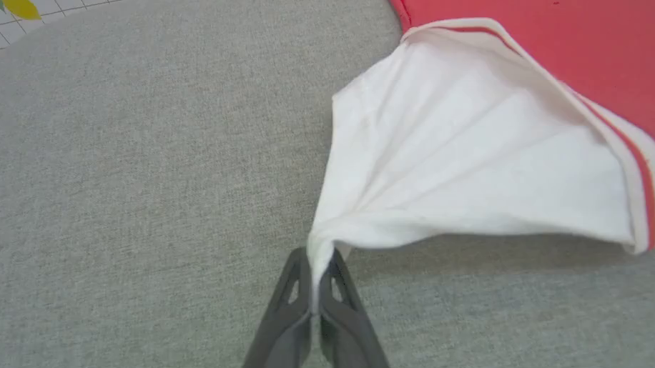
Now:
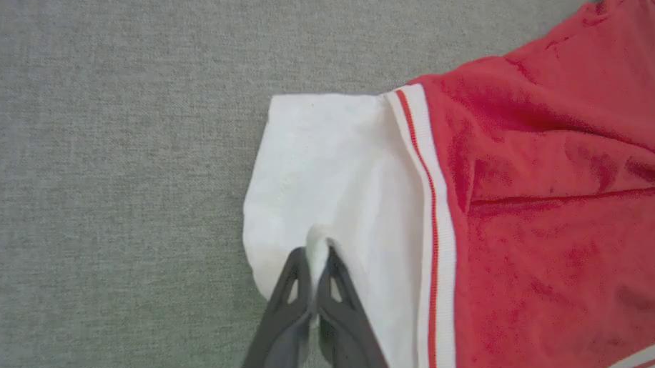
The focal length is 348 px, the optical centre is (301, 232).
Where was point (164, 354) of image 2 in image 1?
out of view
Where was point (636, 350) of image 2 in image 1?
out of view
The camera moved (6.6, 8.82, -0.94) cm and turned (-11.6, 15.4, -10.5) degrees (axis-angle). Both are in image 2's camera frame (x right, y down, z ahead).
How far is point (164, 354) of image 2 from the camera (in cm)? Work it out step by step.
Match in image 1: out of view, so can't triangulate
Depth ≈ 13.4 cm
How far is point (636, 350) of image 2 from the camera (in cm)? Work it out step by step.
Match in image 1: out of view, so can't triangulate
Depth ≈ 19.5 cm
